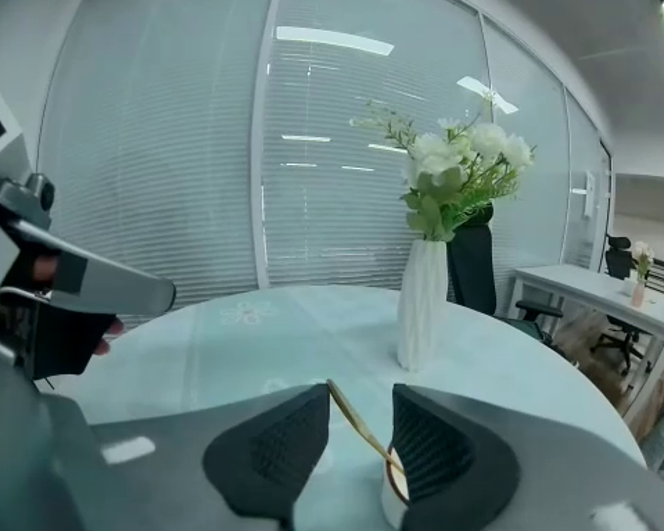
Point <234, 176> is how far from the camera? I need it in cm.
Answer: approximately 68.1 centimeters
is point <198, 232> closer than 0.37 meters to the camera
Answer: no
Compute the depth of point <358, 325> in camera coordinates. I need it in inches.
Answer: approximately 18.5 inches
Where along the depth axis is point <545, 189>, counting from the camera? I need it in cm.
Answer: approximately 97.6 centimeters
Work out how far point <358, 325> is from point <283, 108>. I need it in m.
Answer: approximately 0.751 meters
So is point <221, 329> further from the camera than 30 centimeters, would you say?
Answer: yes
